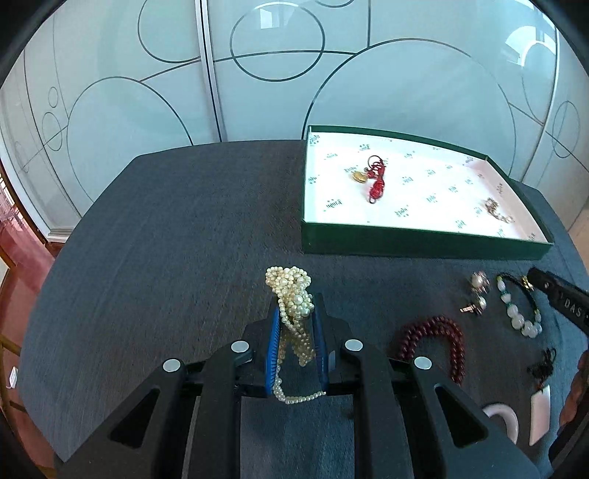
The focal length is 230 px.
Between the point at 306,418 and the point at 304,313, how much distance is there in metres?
0.070

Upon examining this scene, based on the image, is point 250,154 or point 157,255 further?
point 250,154

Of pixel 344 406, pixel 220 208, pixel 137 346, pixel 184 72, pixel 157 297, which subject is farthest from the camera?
pixel 184 72

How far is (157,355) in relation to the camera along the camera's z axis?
129mm

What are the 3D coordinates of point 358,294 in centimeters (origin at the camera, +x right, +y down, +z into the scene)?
(4.6, 3.6, 16.2)

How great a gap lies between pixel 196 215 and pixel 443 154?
1.233 feet

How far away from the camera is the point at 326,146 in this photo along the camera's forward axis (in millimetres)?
313

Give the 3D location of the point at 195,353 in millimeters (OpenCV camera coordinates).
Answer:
(-70, 74, 133)

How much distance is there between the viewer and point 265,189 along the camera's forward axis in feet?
0.813

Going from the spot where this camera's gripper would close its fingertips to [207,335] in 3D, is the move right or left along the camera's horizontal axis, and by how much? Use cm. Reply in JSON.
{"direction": "left", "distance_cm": 6.3}

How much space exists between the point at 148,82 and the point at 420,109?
51.0cm

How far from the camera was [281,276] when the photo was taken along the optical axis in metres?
0.127

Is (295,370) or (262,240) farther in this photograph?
(262,240)

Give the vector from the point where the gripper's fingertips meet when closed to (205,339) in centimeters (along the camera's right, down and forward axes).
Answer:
(-6.4, 3.1, 0.9)

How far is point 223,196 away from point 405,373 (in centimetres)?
23.9

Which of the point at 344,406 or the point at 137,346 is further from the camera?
the point at 137,346

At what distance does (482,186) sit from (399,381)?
0.362 m

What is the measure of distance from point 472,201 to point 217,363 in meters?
0.332

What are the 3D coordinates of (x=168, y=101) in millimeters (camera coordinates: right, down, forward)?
(-247, -279, 316)

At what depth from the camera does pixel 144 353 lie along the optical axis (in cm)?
12.9

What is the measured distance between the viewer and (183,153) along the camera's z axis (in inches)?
13.23

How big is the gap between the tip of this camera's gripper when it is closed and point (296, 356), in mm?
36

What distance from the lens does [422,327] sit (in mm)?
135

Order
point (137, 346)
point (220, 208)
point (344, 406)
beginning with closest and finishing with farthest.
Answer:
point (344, 406) < point (137, 346) < point (220, 208)

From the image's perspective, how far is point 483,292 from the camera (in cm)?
15.1

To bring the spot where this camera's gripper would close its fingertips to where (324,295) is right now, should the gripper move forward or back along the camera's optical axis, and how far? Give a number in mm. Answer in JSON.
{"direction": "forward", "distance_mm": 31}

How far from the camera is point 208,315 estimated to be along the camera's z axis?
153 millimetres
